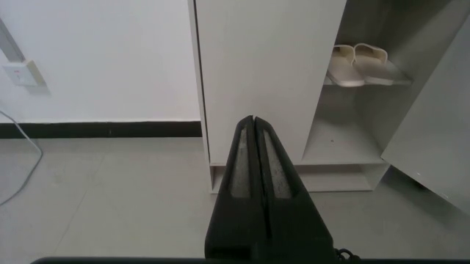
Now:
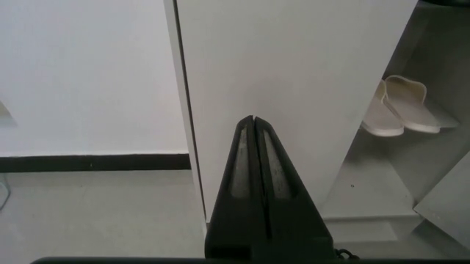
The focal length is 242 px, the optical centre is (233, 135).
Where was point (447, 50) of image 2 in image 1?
[403, 24]
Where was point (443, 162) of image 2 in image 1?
[400, 114]
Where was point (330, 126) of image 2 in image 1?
[304, 72]
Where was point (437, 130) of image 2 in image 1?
[390, 83]
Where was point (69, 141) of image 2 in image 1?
[93, 109]
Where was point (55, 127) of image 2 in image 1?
[82, 96]
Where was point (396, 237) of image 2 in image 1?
[369, 186]
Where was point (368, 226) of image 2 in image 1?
[346, 178]
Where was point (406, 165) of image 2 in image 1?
[376, 123]
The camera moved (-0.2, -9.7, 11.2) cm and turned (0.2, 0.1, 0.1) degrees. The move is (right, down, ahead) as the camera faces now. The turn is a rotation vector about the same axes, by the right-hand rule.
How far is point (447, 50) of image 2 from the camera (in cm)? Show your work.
Match in image 1: (403, 24)
Lens distortion: small
Corrected for the turn = (403, 24) rotated by (-0.2, -0.1, -0.1) degrees = (402, 25)
Shift in x = 402 − 447 = -45 px
Pixels from centre = 402 − 233 = 169 px
Depth = (focal length × move right − pixels from centre × move ahead) ÷ shift = (242 × (-0.2) − 169 × 11.2) ÷ (-45) = (-48.4 − 1892.8) ÷ (-45) = -1941.2 ÷ (-45) = 43.1 cm
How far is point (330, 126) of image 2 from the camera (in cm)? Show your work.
Match in image 1: (304, 72)
Lens distortion: small
Corrected for the turn = (304, 72) rotated by (-0.2, -0.1, -0.1) degrees = (303, 73)
Shift in y = 73 − 126 = -53 px
Pixels from centre = 73 − 135 = -62 px
Depth = (focal length × move down − pixels from centre × move ahead) ÷ shift = (242 × (-9.7) − (-62) × 11.2) ÷ (-53) = (-2347.4 − (-694.4)) ÷ (-53) = -1653 ÷ (-53) = 31.2 cm
